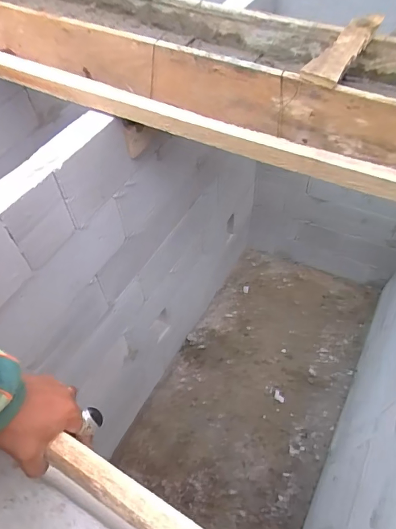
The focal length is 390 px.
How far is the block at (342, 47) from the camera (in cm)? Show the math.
Opposite edges: (312, 82), (382, 15)
True span ≈ 19.1 cm
Span in pixels = √((382 - 312)² + (82 - 15)²) = 97 px
Depth = focal length · true span / span in pixels = 390 · 19.1 / 97 = 76.8 cm
